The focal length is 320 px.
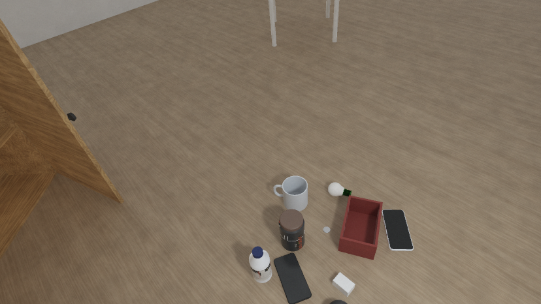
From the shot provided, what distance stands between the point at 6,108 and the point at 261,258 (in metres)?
1.010

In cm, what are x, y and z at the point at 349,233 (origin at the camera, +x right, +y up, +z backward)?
(25.9, -26.5, -102.6)

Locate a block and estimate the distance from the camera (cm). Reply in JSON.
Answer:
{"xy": [343, 284], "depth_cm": 88.5}

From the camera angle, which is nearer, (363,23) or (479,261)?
(479,261)

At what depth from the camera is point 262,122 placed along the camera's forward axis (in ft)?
4.853

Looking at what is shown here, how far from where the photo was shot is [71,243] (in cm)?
109.8

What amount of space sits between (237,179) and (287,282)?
17.85 inches

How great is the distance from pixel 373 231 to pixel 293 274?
298 mm

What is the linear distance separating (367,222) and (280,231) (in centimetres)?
30.8

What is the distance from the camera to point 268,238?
104.2cm

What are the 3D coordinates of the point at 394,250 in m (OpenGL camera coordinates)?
(0.382, -0.303, -0.968)

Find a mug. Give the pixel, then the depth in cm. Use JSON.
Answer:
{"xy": [294, 188], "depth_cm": 115.1}

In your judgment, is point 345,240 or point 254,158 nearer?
point 345,240

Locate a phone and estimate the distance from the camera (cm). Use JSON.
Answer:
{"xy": [396, 230], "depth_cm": 101.2}

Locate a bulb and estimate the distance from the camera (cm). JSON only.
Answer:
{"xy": [338, 190], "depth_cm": 110.6}

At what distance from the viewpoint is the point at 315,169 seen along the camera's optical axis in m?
1.239

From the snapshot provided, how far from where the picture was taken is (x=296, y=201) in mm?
1067

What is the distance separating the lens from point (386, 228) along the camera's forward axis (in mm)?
1020

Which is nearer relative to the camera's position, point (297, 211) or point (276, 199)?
point (297, 211)

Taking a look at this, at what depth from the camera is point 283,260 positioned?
974 millimetres

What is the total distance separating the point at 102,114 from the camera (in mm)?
1635
